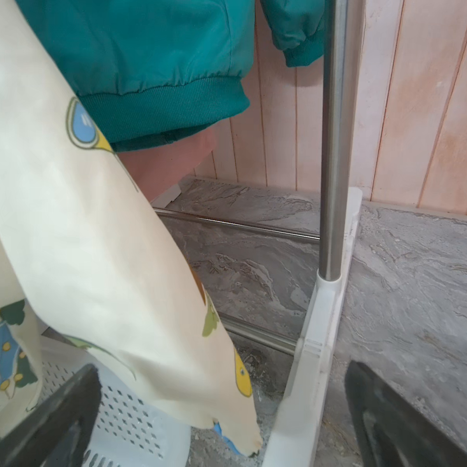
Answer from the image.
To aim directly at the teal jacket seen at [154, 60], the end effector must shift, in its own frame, up.
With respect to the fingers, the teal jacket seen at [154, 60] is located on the left.
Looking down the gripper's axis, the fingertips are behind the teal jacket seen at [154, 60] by 232mm.
